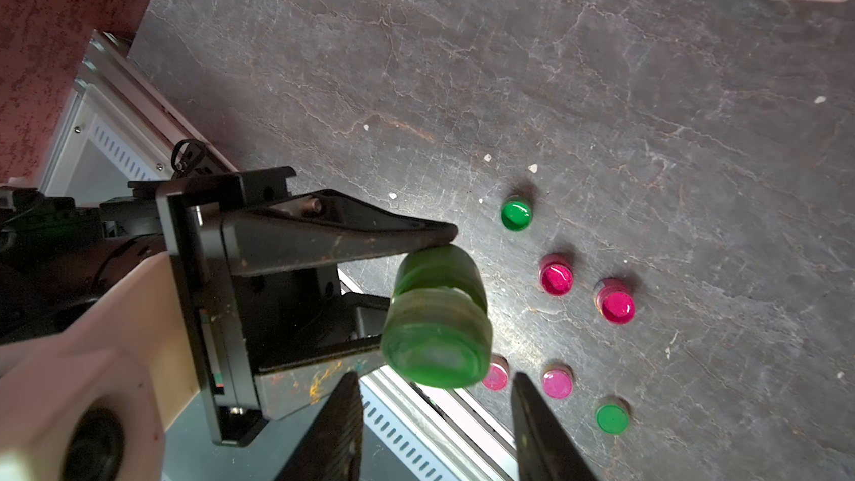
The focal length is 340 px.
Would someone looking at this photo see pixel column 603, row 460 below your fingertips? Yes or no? Yes
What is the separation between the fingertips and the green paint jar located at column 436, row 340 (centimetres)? 1.4cm
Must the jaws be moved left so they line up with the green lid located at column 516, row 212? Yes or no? No
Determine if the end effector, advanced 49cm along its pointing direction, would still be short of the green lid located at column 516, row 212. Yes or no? No
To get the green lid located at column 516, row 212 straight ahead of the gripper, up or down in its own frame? Down
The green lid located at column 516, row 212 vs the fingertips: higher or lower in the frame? Higher
